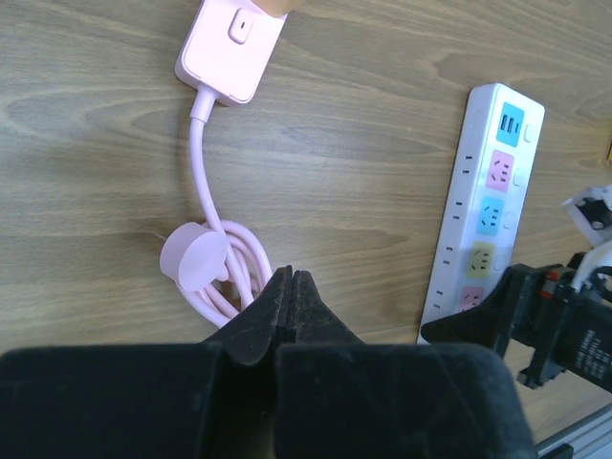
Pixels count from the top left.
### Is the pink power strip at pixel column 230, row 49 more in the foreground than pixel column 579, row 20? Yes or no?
yes

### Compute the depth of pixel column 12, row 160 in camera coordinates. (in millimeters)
Pixel column 12, row 160 sits about 188 mm away.

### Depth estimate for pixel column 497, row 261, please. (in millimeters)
Approximately 359 mm.

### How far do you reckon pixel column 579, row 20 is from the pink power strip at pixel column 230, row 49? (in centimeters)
About 42.0 cm apart.

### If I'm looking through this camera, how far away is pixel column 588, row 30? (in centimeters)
It's about 42.1 cm away.

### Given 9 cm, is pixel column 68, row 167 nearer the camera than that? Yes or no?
no

